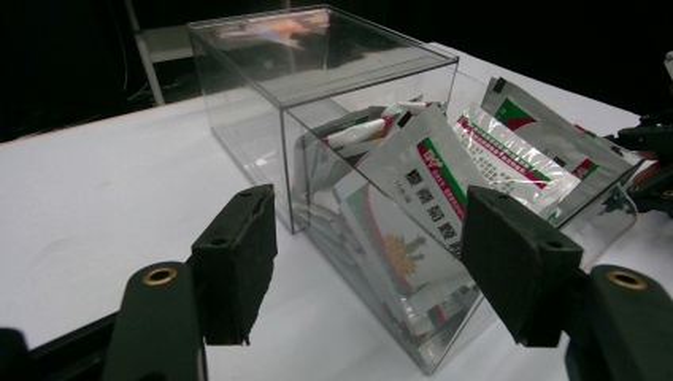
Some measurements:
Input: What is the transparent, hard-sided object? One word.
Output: Box
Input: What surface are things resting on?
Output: They are resting on a plain white tabletop.
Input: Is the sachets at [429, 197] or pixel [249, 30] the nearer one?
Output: That's the sachets at [429, 197].
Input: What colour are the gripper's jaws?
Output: Black
